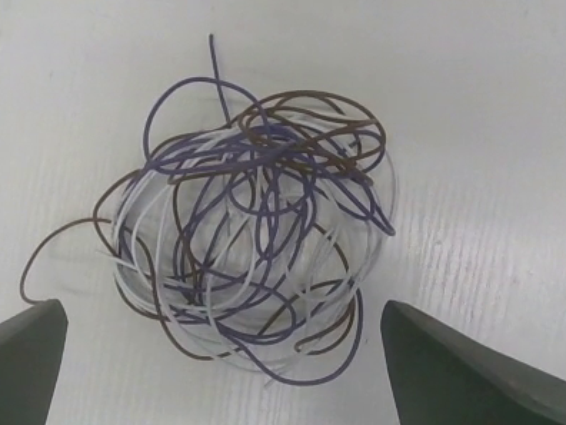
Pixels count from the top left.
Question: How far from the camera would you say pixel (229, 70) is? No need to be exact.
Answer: 11 in.

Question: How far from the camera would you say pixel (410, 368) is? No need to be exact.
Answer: 5 in.

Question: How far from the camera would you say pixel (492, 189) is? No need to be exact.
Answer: 10 in.

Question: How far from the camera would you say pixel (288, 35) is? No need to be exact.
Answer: 11 in.

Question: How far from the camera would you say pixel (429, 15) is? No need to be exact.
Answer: 10 in.

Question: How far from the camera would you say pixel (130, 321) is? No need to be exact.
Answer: 11 in.

